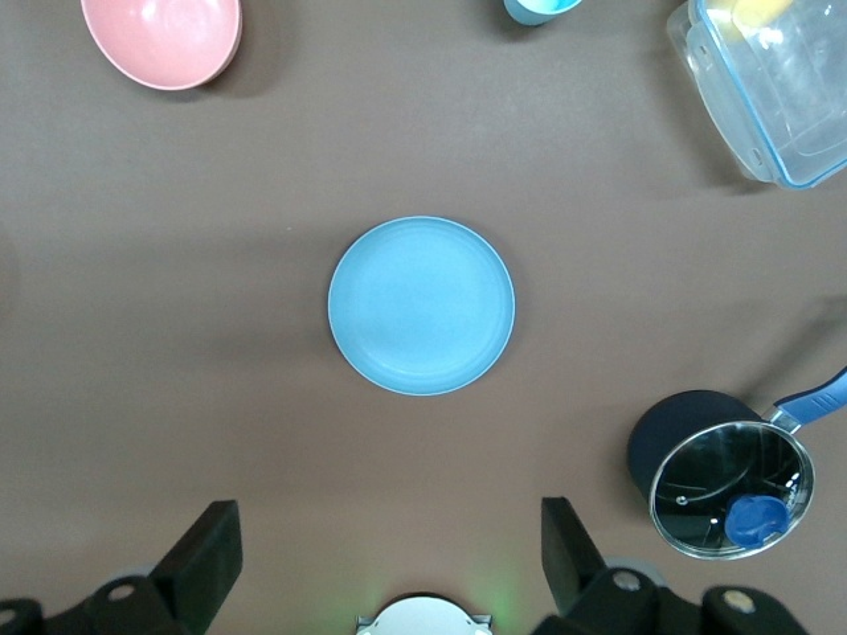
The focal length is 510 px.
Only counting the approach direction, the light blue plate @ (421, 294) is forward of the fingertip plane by 414 mm.
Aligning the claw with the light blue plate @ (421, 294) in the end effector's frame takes 9 mm right and 40 mm up.
